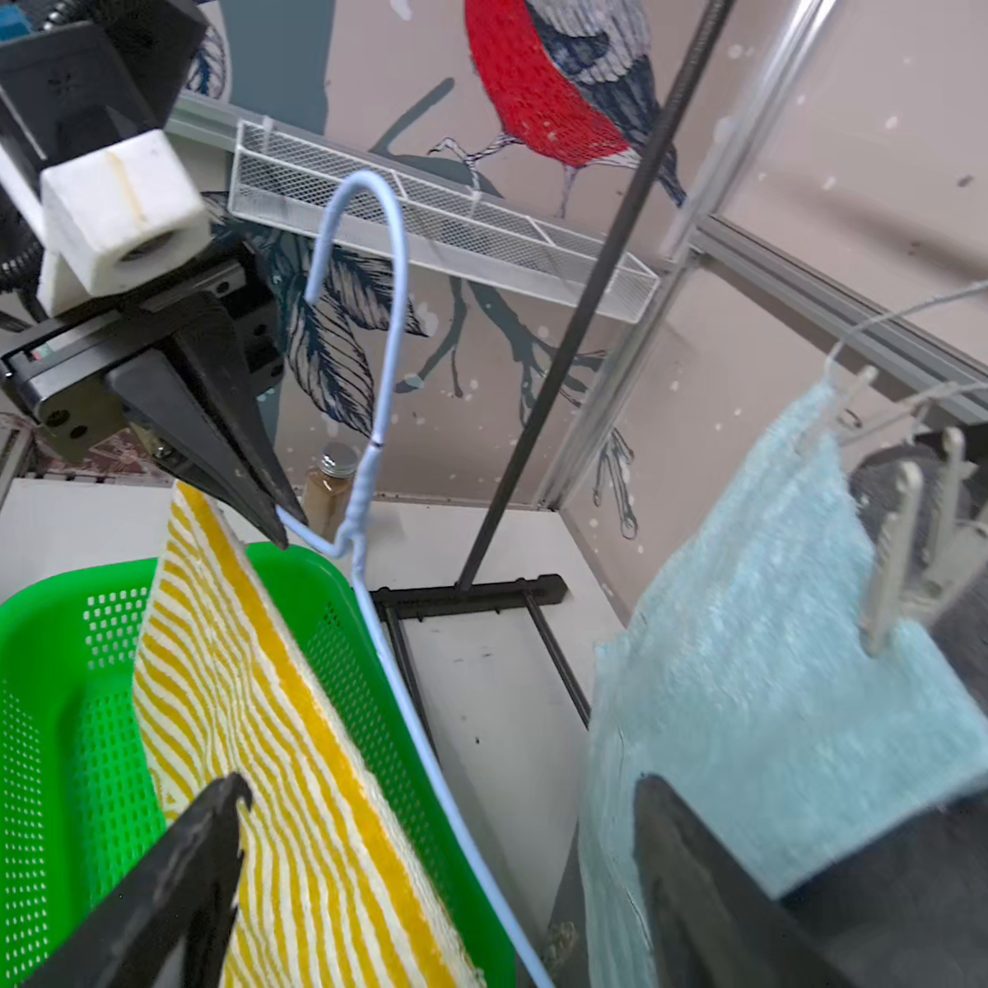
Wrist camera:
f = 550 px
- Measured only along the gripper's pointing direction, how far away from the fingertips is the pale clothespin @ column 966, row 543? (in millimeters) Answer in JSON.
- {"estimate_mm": 107}
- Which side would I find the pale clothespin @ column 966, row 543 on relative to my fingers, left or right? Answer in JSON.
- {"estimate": "right"}
